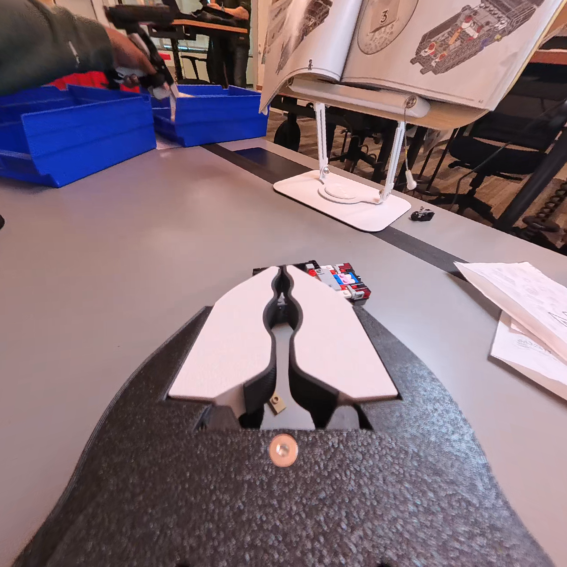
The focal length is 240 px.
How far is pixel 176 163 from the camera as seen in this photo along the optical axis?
1.688 feet

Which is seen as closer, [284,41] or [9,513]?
[9,513]

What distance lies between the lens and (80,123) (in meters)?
0.390

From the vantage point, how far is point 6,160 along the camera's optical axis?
0.358 metres

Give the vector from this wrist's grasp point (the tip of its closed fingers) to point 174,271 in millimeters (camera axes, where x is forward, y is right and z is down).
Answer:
(125, -123, -5)

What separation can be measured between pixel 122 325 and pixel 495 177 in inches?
158.76

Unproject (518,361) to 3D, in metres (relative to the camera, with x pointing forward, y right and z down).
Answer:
(0.205, 0.203, 0.067)

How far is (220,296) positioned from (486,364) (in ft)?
0.839

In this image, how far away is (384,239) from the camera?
35.2 centimetres

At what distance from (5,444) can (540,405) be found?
377mm

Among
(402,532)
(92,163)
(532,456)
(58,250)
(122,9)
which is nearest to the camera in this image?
(402,532)

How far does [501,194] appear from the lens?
2461 mm

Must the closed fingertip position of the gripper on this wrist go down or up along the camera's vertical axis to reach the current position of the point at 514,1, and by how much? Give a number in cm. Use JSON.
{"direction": "up", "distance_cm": 23.0}

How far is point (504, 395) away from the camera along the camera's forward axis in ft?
0.631

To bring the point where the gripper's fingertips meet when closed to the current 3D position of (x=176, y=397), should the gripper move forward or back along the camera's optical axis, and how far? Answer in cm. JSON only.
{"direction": "back", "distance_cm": 8.1}

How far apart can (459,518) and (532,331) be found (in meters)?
0.275

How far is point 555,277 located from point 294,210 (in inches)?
14.48

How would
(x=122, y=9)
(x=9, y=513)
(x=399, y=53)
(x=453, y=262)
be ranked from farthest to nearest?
1. (x=122, y=9)
2. (x=453, y=262)
3. (x=399, y=53)
4. (x=9, y=513)

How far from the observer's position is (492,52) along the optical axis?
214mm

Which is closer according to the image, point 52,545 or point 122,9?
point 52,545

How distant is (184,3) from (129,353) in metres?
6.841

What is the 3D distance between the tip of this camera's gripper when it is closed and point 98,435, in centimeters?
10.8

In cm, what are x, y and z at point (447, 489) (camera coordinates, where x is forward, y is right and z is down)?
(4.4, 3.0, 3.8)

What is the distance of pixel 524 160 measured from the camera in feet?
4.726

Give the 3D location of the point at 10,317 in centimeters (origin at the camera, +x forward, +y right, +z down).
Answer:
(21.1, -24.3, 3.0)

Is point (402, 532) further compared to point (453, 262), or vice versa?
point (453, 262)

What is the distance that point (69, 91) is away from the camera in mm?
532
